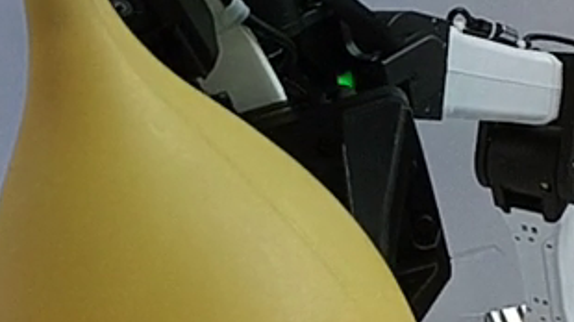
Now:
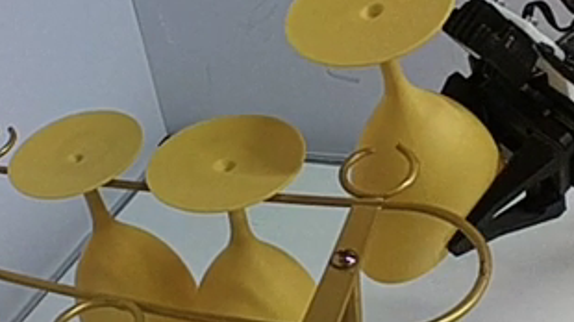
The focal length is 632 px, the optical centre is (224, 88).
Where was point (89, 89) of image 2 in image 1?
out of view
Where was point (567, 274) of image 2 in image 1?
out of view
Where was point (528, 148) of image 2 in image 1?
moved
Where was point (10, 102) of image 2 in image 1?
out of view
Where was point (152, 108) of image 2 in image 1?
out of view
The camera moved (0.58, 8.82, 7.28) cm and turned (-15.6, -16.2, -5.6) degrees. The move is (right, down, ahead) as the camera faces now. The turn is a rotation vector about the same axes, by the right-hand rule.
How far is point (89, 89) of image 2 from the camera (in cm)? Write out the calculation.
Same point in image 1: out of view, so can't triangulate
Depth by eye: about 83.9 cm
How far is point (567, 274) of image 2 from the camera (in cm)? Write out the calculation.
Same point in image 1: out of view, so can't triangulate
Depth by eye: about 57.7 cm
